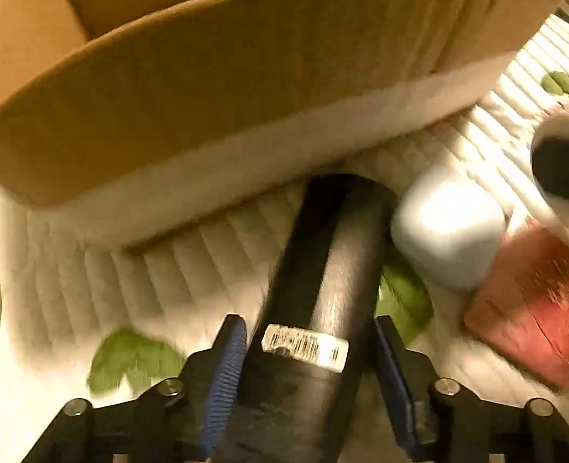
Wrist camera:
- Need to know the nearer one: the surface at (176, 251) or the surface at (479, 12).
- the surface at (479, 12)
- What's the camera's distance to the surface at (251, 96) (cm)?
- 7.7 centimetres
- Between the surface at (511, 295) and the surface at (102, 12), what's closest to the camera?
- the surface at (511, 295)
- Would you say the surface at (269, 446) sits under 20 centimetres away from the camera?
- yes
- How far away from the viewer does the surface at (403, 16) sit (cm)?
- 6.6 centimetres
